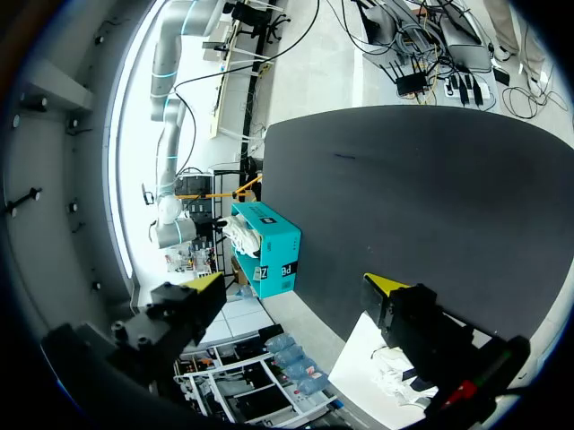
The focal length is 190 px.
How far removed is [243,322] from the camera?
2.75 meters

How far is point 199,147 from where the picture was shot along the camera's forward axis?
2.82 metres

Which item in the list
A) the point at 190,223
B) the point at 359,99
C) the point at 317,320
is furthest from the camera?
the point at 317,320

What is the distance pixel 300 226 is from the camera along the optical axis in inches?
27.28

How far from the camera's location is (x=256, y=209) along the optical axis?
34.00 inches

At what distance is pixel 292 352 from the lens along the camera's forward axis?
2.09 meters

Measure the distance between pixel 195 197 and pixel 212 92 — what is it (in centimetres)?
185.8

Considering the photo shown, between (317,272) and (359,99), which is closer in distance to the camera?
(317,272)

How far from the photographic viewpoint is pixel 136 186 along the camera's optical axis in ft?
7.94

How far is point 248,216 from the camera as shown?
76.8 cm

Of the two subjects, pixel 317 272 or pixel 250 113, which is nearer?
pixel 317 272

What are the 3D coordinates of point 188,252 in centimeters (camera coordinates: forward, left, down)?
(320.8, 197.4, 80.1)

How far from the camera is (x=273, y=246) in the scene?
2.115 feet

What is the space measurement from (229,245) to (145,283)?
2.09 meters

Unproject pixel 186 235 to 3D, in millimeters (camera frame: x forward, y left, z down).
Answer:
(679, 426, 99)

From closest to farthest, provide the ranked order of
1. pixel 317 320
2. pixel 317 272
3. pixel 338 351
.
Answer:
pixel 317 272 < pixel 338 351 < pixel 317 320

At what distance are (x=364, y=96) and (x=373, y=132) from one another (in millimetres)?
1061

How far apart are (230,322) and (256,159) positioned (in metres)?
2.69

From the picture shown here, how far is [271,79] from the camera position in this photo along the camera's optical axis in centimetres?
247.1

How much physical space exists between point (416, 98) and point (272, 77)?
2.47 m

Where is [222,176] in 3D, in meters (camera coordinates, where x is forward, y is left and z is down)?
(3.185, 1.217, -0.621)

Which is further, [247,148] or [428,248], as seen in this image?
[247,148]

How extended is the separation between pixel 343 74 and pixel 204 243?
3.08 m
